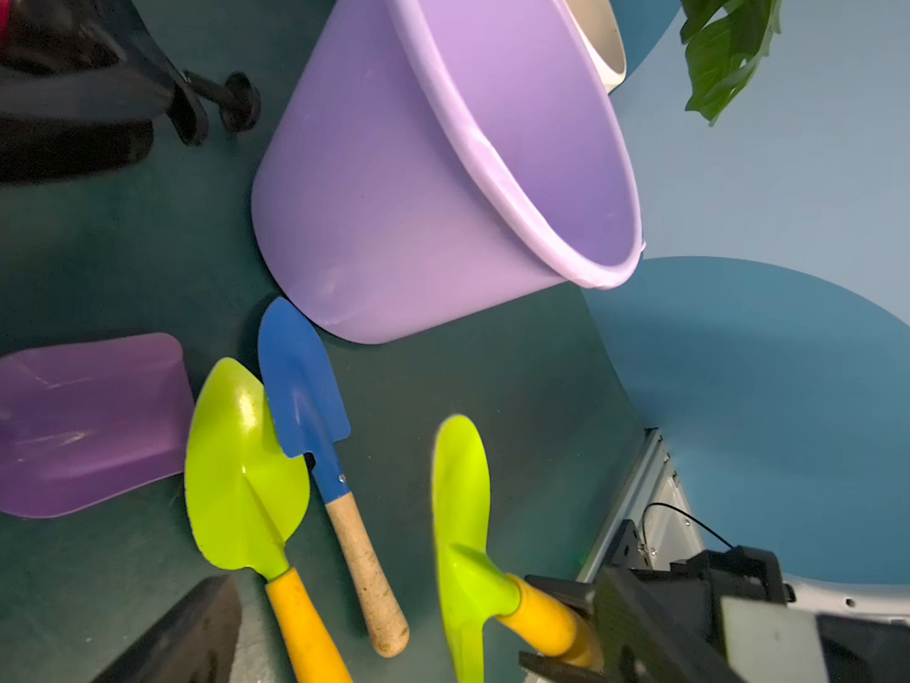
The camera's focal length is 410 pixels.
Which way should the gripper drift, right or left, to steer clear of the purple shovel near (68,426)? right
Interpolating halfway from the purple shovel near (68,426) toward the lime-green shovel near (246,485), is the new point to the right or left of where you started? right
